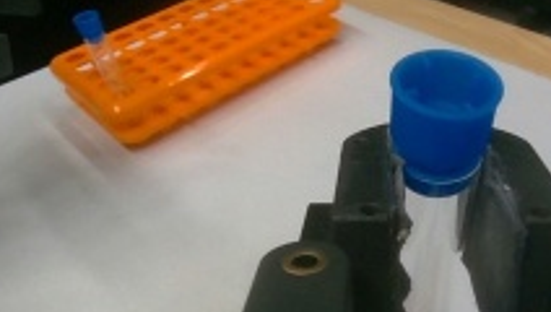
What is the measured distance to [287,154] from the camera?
17.40 inches

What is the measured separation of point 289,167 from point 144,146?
12.8 centimetres

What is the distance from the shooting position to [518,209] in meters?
0.073

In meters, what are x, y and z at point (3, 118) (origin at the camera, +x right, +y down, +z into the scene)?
(-0.239, -0.034, 0.554)

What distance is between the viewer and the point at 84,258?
1.308 ft

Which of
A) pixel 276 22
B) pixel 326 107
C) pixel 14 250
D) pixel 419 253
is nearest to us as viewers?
pixel 419 253

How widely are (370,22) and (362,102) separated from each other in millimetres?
143

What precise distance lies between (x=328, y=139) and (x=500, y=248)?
368 millimetres

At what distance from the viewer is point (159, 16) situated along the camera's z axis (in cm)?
56.2

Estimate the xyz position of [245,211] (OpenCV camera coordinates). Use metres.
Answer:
(-0.019, 0.039, 0.402)

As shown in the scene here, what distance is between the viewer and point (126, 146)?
19.06 inches

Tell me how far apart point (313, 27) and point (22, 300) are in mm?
324

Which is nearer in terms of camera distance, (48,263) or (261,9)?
(48,263)

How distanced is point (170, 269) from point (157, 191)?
0.078 metres

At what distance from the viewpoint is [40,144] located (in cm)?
51.2

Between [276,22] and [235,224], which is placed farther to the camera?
[276,22]

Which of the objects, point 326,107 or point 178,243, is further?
point 326,107

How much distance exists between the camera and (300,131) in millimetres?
460

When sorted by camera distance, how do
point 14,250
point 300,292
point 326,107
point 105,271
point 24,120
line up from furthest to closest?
point 24,120, point 326,107, point 14,250, point 105,271, point 300,292

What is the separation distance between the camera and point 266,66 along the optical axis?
514 millimetres

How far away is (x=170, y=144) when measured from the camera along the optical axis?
1.572ft

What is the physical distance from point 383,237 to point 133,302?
0.312m

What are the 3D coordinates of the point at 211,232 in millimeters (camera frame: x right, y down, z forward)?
(-41, 51, 393)
